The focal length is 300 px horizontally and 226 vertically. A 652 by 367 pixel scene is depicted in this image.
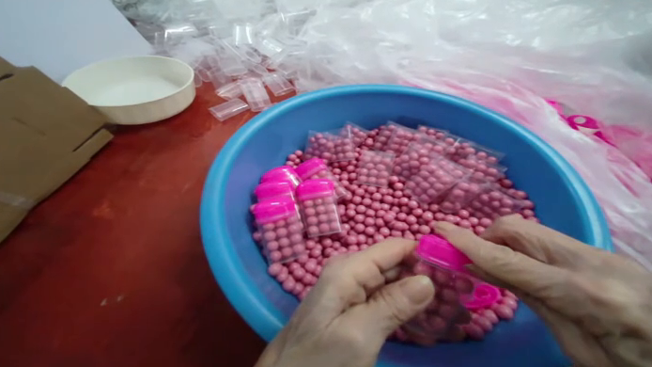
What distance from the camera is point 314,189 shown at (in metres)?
0.321

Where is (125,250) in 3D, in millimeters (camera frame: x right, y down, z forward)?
(-208, 87, 349)

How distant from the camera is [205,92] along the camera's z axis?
483 millimetres

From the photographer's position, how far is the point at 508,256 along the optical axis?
0.519 ft

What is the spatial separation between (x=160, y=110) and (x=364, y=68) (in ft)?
0.977

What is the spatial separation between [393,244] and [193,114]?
41.1 cm

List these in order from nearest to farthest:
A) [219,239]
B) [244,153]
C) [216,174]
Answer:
[219,239], [216,174], [244,153]

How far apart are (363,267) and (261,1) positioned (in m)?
0.582

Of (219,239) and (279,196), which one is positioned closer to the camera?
(219,239)

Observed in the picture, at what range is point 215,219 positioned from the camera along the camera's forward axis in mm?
251

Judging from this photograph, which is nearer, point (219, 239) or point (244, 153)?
point (219, 239)

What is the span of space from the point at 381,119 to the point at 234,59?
12.39 inches

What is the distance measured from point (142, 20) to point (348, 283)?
0.734m

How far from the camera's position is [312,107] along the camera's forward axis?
0.319 m

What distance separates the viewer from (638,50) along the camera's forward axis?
0.261 metres

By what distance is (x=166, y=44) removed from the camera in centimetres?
50.2

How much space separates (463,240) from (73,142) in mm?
439

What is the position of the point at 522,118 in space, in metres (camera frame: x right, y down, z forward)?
(0.206, -0.088, 0.295)

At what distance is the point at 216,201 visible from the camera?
260mm

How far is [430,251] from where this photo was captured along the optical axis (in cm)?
18.3

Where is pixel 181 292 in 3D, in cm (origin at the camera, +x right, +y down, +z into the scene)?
(-13.9, 13.2, 33.7)

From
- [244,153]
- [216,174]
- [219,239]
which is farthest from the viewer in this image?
[244,153]
